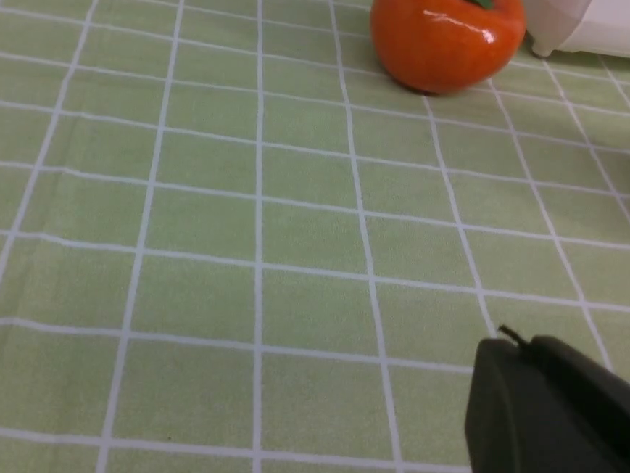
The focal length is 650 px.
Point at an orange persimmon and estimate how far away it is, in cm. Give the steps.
Pixel: (449, 11)
Endpoints: (371, 34), (524, 14)
Size in the image = √((524 - 371)² + (34 - 14)²) = 154 px
True size ≈ 8.4 cm
Depth = focal length × true size / size in the image = 650 × 8.4 / 154 = 35.5 cm
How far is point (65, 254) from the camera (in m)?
0.252
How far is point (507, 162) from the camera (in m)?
0.352
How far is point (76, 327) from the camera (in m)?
0.232
